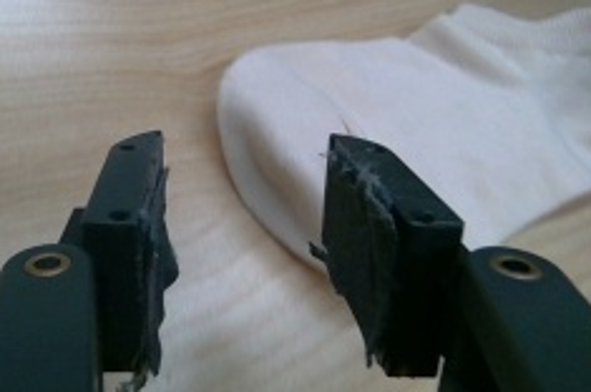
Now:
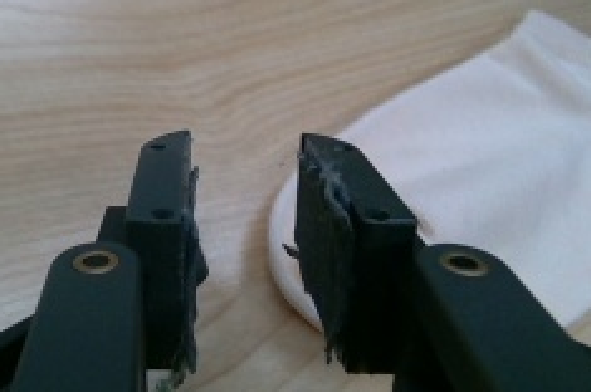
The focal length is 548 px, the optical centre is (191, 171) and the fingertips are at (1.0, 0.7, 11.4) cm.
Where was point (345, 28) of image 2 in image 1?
[318, 14]
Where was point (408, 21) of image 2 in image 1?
[375, 8]
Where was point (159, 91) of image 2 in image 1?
[156, 61]
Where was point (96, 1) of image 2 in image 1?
out of view
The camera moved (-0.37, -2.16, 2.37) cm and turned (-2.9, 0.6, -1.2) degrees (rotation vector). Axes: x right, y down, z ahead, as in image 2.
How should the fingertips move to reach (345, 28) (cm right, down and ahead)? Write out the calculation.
Same point in image 1: (318, 14)
Lens distortion: small
With the camera's turn undone = (318, 14) rotated by (2.9, -0.6, 1.2) degrees = (318, -13)
Shift in y = -13 - 28 = -41 px
Pixels from centre = -13 - 171 = -184 px
Depth = (focal length * move down - pixels from centre * move ahead) / shift = (548 * (-2.16) - (-184) * 2.37) / (-41) = (-1183.68 - (-436.08)) / (-41) = -747.6 / (-41) = 18.2 cm
Right of the camera = (x - centre x) * depth / focal length = (345 - 191) * 18.2 / 548 = 5.1 cm
Down from the camera = (y - centre y) * depth / focal length = (28 - 171) * 18.2 / 548 = -4.7 cm
Offset = (right, down, depth) - fingertips = (5.1, -4.7, 18.2) - (1.0, 0.7, 11.4) = (4.1, -5.4, 6.8) cm
Is that point where the fingertips would close? no
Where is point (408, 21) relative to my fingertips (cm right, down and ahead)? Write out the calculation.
Same point in image 1: (375, 8)
Lens distortion: small
With the camera's turn undone = (375, 8) rotated by (2.9, -0.6, 1.2) degrees = (375, -18)
Shift in y = -18 - 21 = -39 px
Pixels from centre = -18 - 171 = -189 px
Depth = (focal length * move down - pixels from centre * move ahead) / shift = (548 * (-2.16) - (-189) * 2.37) / (-39) = (-1183.68 - (-447.93)) / (-39) = -735.75 / (-39) = 18.9 cm
Right of the camera = (x - centre x) * depth / focal length = (408 - 191) * 18.9 / 548 = 7.5 cm
Down from the camera = (y - centre y) * depth / focal length = (21 - 171) * 18.9 / 548 = -5.2 cm
Offset = (right, down, depth) - fingertips = (7.5, -5.2, 18.9) - (1.0, 0.7, 11.4) = (6.5, -5.9, 7.5) cm
Is that point where the fingertips would close? no
